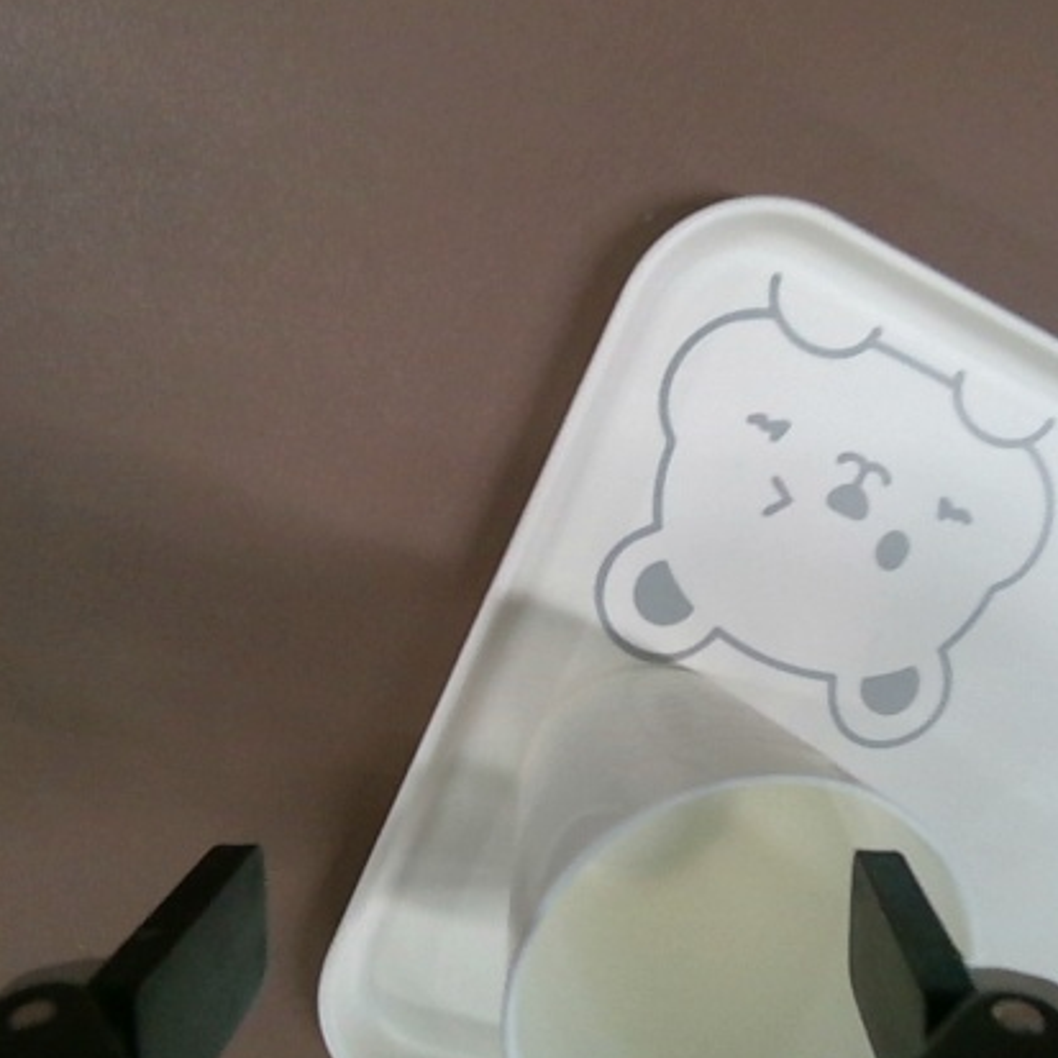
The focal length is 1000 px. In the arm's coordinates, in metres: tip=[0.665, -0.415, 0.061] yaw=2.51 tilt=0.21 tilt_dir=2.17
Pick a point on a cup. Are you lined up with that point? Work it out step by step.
Cup: at (677, 992)
Spot straight below the gripper: (530, 797)
Gap right in the image ≈ 0.026 m
Gap up in the image ≈ -0.036 m
Image right, in the arm's axes = (cos(yaw), sin(yaw)) = (cos(2.51), sin(2.51)) = (-0.807, 0.590)
Image up, in the arm's axes = (-sin(yaw), cos(yaw)) = (-0.590, -0.807)
Move = gap right × image right + gap up × image up = 0.026 × (-0.807, 0.590) + (-0.036) × (-0.590, -0.807) = (0.000, 0.044) m
Target = tip + move = (0.665, -0.415) + (0.000, 0.044) = (0.665, -0.371) m
Distance to move = √(0.000² + 0.044²) = 0.044 m
Lined up (within 0.02 m)? 0.044 ≥ 0.02, so no
